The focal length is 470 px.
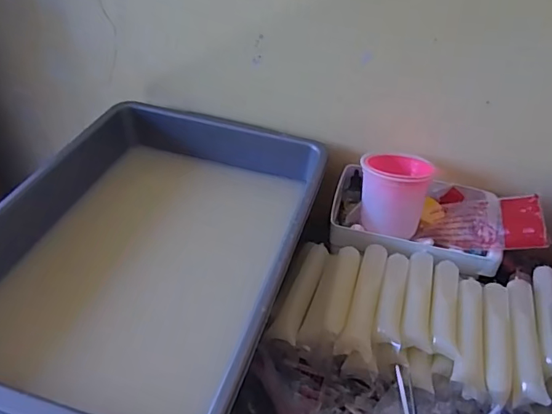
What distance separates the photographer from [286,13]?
1.713 ft

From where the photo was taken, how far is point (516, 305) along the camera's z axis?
0.474 metres

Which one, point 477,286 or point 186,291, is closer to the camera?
point 477,286

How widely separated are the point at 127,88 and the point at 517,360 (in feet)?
1.867

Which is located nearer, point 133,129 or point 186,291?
point 186,291

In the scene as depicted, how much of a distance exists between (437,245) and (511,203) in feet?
0.314

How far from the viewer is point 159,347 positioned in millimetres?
538

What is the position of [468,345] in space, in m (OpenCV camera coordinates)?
(0.183, 0.129, 0.448)

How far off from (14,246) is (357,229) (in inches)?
14.70

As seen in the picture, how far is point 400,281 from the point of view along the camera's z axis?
0.495 m

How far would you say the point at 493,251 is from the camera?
51.4 centimetres

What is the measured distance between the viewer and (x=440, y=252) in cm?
52.1

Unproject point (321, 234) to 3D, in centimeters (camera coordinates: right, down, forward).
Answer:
(6.0, 3.3, 59.9)

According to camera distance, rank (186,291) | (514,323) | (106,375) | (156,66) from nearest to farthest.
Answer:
(514,323), (106,375), (186,291), (156,66)

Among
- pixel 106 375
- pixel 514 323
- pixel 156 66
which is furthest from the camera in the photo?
pixel 156 66

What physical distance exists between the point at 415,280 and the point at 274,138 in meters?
0.244

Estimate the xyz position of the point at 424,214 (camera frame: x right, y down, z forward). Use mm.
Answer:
(184, 8, 568)

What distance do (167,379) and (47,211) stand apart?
232 millimetres

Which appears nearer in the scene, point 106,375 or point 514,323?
point 514,323

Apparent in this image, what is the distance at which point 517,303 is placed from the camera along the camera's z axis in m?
0.475

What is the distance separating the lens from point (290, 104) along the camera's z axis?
0.589 m

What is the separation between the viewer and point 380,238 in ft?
1.740

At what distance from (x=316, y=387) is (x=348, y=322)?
0.080 m
